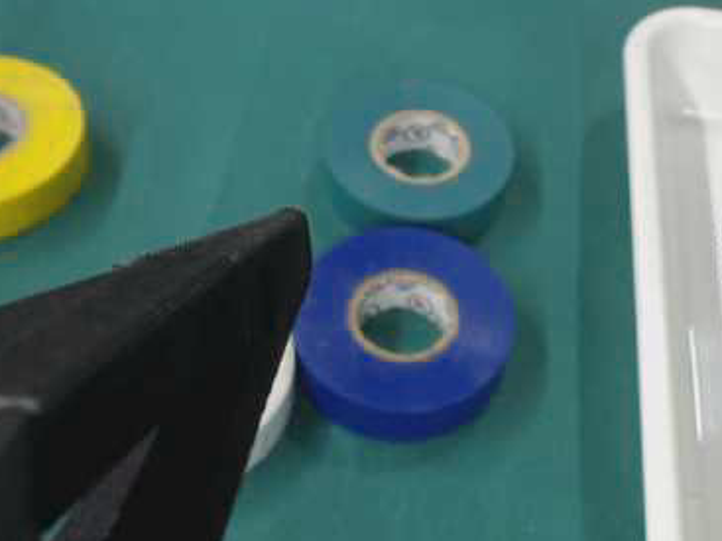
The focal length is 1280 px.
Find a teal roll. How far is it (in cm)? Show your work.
Location: (420, 154)
Edges: (325, 146), (512, 167)
Span in pixels = sqrt((512 - 325)^2 + (167 - 146)^2) = 188 px
Physical span: about 6.8 cm
Distance = focal length * physical span / span in pixels = 1280 * 6.8 / 188 = 46.3 cm
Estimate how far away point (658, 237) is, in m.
0.419
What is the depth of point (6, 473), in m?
0.084
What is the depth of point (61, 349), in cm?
10.0
